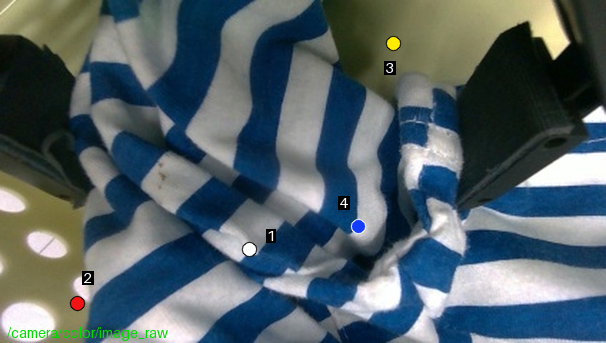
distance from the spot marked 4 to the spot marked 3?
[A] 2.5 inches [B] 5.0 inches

A

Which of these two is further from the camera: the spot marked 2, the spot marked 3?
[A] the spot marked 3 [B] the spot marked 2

A

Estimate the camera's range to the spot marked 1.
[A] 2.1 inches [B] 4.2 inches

A

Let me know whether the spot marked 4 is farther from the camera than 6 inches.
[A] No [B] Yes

A

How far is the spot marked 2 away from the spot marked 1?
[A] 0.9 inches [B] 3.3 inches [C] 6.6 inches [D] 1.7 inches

D

